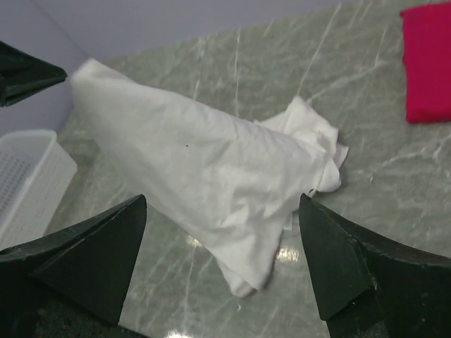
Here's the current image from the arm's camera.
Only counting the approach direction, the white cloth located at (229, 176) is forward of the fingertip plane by 16 cm.
